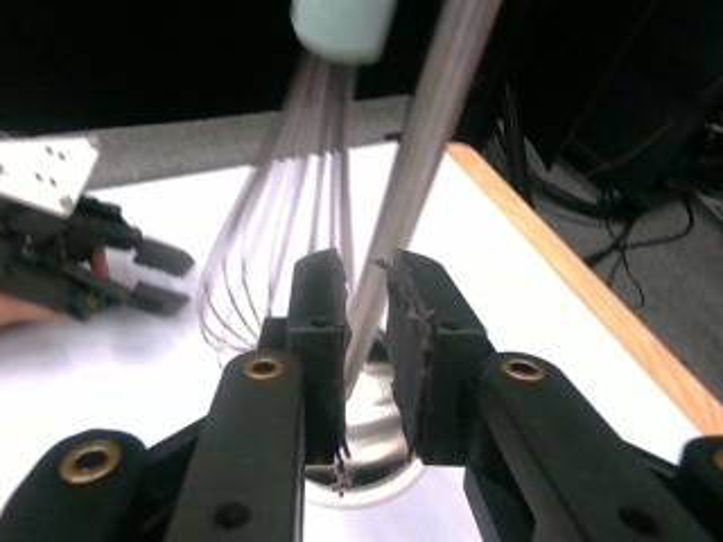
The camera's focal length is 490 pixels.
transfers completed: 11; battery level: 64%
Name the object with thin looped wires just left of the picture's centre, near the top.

It is a wire whisk.

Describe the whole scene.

A black gripper reaches over a white tabletop with a wooden edge, with a long metal rod-like handle between its jaws. A wire whisk with a pale blue-green handle is behind it, and another black gripper is at the left. Dark cables lie on a grey carpeted floor at the right.

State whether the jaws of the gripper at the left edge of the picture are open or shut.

Slightly open

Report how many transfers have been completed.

11 transfers

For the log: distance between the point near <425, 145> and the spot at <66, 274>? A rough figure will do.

23 cm

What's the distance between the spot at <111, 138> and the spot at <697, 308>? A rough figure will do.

169 cm

